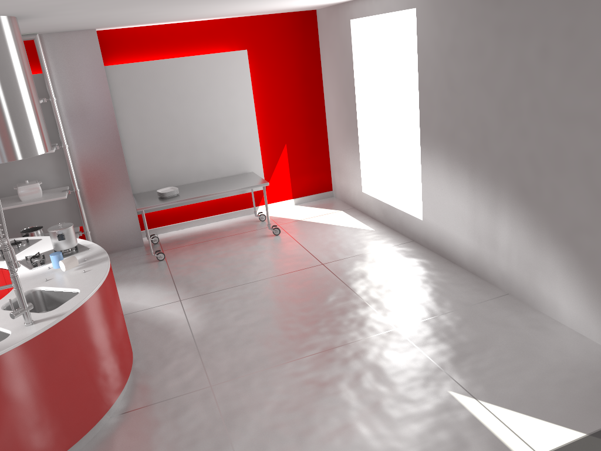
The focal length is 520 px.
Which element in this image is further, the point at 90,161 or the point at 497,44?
the point at 90,161

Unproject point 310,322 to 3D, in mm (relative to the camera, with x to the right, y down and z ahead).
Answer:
(86, 813, 4381)

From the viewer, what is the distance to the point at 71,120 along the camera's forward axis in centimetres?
592

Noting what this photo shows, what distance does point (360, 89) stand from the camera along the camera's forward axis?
21.0 ft

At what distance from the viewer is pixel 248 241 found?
6.36 metres

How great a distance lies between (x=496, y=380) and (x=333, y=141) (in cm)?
456

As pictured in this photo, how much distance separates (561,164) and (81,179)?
200 inches

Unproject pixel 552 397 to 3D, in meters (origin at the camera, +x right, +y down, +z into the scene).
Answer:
(1.55, 1.06, 3.21)

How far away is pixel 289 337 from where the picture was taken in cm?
418

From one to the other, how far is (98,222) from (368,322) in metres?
3.75

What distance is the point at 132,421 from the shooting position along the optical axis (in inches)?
135

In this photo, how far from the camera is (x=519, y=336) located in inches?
152

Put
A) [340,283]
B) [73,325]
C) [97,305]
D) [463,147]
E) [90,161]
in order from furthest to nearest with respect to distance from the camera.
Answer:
1. [90,161]
2. [340,283]
3. [463,147]
4. [97,305]
5. [73,325]

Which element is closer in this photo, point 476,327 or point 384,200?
point 476,327

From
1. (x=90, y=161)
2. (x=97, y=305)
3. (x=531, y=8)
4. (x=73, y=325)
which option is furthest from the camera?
(x=90, y=161)

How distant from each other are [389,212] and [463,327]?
2363 millimetres

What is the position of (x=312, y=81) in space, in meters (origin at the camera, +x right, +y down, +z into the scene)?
(0.17, -1.98, 7.18)

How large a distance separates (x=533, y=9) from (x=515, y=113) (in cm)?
73

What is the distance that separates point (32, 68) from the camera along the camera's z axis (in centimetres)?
597

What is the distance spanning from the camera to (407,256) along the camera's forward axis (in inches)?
214

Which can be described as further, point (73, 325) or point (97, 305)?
point (97, 305)

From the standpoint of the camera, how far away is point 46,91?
229 inches

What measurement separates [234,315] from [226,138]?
282 centimetres
